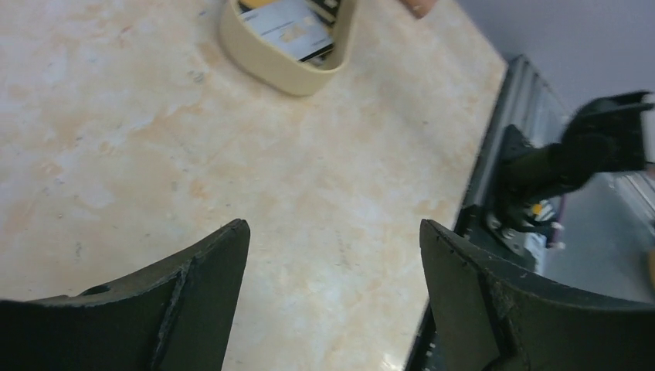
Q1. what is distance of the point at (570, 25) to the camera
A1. In camera coordinates, the point at (570, 25) has a depth of 0.547 m.

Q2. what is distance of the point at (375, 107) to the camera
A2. In camera coordinates, the point at (375, 107) has a depth of 0.345 m.

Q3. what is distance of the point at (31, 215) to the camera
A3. In camera coordinates, the point at (31, 215) has a depth of 0.172 m.

